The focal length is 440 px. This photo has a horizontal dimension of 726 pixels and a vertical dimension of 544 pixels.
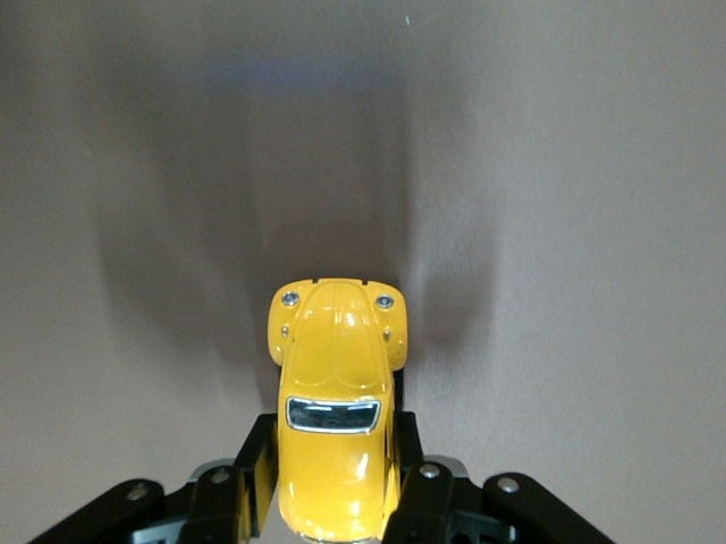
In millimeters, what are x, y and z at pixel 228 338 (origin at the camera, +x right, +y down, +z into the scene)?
(-52, 25, 167)

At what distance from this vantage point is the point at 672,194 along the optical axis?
144 millimetres

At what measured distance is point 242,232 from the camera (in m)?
0.157

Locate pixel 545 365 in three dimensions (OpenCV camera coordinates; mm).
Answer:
(66, 34, 161)

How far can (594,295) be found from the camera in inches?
6.05

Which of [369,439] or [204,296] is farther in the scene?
[204,296]

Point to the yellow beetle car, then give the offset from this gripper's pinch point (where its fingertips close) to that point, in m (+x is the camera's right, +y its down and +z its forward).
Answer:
[332, 425], offset (0.002, -0.017, -0.041)

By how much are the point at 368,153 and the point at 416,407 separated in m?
0.096

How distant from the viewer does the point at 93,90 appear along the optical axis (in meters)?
0.147

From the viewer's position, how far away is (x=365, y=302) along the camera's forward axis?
0.447 feet

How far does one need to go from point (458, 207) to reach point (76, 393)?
166 mm

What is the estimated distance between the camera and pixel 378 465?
0.126 m

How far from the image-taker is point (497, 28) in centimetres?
13.8

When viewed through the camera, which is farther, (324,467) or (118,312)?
(118,312)

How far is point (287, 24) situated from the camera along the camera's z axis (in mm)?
141

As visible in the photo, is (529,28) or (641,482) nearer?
(529,28)

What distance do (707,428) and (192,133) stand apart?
216mm

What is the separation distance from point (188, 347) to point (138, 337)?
0.065 ft
